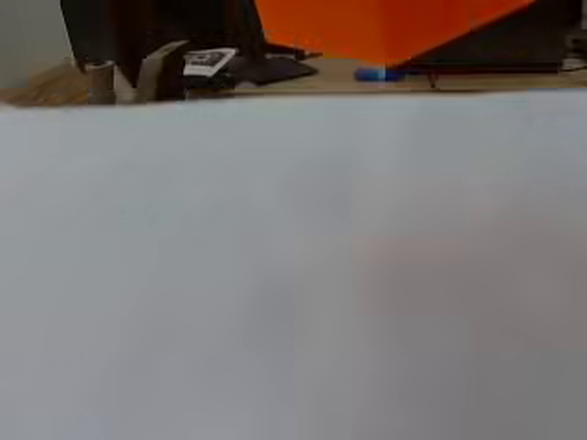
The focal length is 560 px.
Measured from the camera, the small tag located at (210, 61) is 188 cm away.
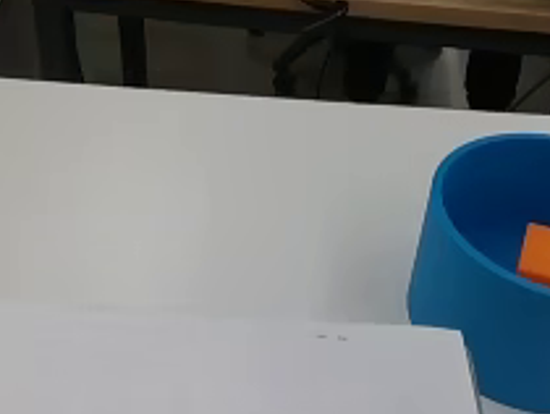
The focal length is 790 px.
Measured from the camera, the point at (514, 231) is 61 cm away.
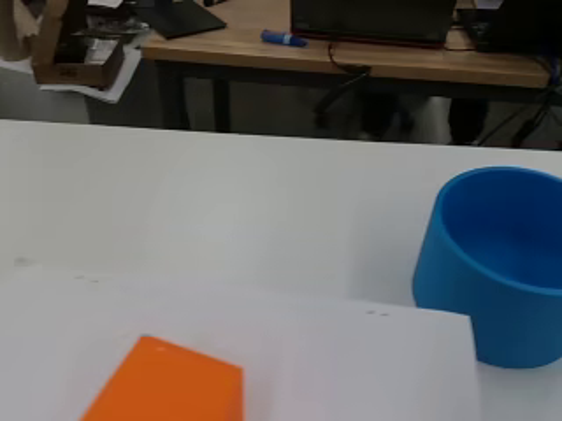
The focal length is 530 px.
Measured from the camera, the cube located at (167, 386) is 23 cm away.
